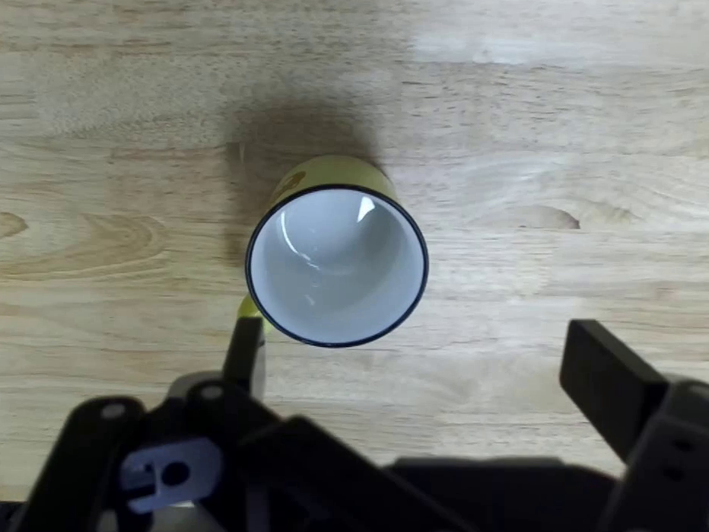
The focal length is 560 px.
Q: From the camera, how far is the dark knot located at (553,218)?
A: I'd estimate 0.380 m.
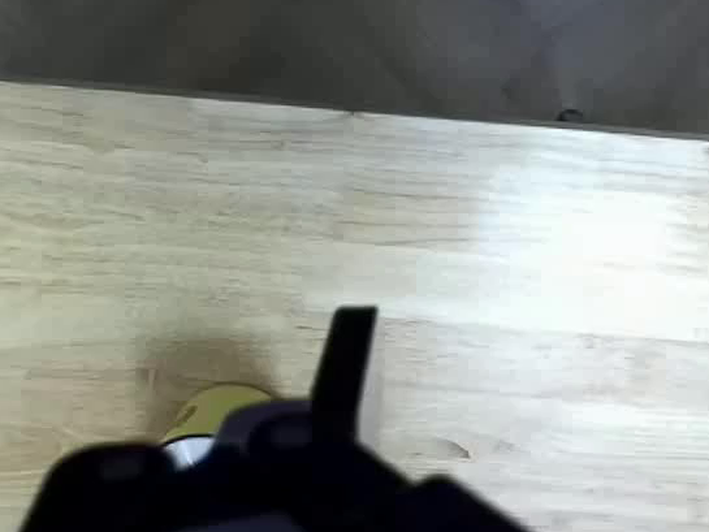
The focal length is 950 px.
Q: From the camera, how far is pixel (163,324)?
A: I'd estimate 0.667 m.
